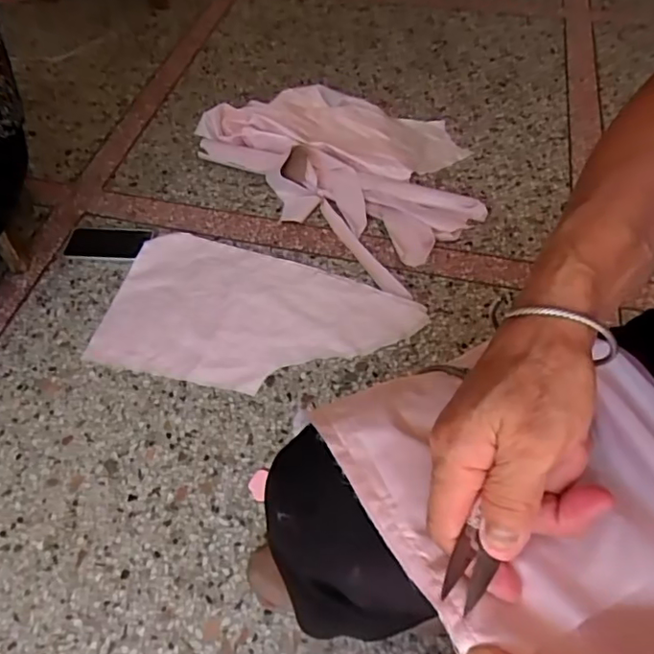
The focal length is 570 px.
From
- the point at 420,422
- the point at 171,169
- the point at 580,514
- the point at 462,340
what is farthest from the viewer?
the point at 171,169

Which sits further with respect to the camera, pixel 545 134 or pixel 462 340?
pixel 545 134

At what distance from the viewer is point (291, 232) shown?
1059 mm

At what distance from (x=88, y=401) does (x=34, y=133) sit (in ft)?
2.312

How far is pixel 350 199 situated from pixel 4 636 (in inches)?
33.83

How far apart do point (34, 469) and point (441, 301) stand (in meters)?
0.683

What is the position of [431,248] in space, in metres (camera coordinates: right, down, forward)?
(0.189, -0.144, 1.042)

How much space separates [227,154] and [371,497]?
38.52 inches

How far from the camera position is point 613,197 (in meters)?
0.306

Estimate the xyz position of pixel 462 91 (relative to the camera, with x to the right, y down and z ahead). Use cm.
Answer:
(32.0, -55.9, 133.0)

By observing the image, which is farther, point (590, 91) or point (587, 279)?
point (590, 91)

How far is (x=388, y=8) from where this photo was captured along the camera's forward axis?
156.2 cm

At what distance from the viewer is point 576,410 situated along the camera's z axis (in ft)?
0.840

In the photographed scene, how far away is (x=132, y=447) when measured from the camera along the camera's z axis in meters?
0.820

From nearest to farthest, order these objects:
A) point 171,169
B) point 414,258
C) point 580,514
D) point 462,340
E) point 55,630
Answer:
point 580,514 → point 55,630 → point 462,340 → point 414,258 → point 171,169

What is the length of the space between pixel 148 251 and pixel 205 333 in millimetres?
218

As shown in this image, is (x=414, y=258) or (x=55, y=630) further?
(x=414, y=258)

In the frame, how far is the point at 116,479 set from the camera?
2.599ft

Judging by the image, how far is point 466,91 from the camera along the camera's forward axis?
133.0cm

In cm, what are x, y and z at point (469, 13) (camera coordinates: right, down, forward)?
(39.1, -86.4, 153.3)

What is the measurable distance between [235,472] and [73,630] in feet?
0.873

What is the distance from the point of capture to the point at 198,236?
1.043 meters

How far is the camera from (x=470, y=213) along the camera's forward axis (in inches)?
42.03
